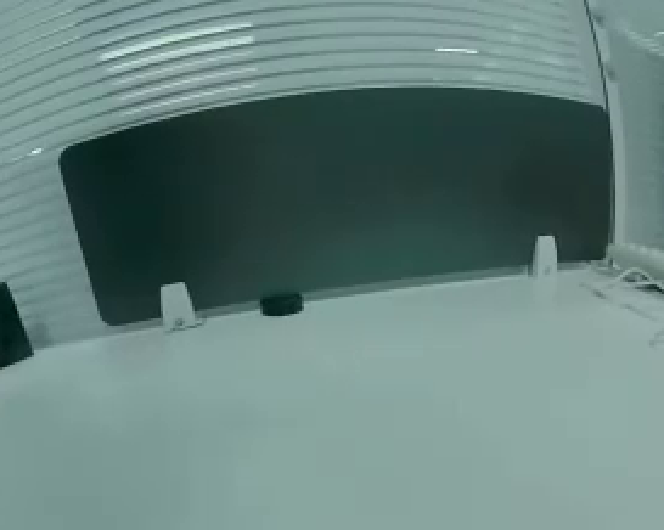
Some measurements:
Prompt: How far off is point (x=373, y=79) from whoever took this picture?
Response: roughly 52.5 centimeters

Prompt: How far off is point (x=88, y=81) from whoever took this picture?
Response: roughly 41.3 centimeters

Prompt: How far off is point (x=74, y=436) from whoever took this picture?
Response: roughly 20.3 centimeters

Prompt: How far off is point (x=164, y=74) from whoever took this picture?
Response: roughly 44.5 centimeters

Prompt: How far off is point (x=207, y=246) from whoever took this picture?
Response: roughly 44.3 centimeters

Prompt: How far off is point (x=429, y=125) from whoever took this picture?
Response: roughly 50.6 centimeters

